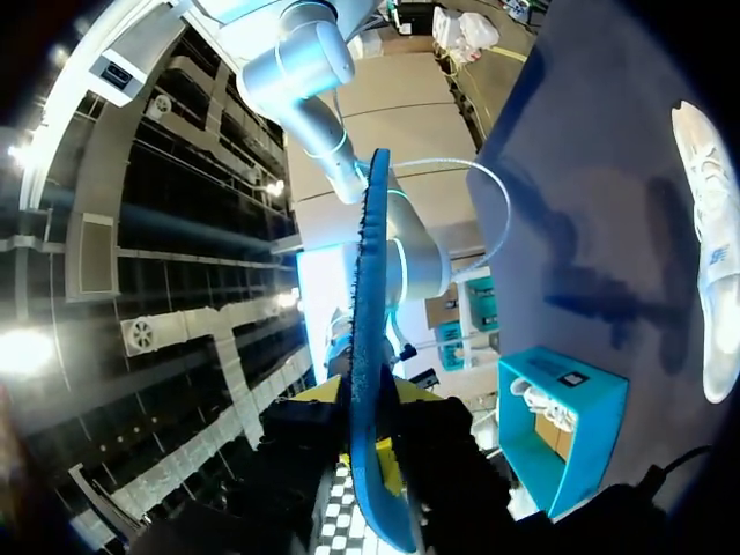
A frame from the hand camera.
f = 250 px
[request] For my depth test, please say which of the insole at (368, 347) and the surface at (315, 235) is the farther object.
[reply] the surface at (315, 235)
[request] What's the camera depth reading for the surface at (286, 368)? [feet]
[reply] 19.3 feet
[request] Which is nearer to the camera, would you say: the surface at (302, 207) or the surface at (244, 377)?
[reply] the surface at (302, 207)
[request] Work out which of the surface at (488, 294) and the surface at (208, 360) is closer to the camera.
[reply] the surface at (488, 294)
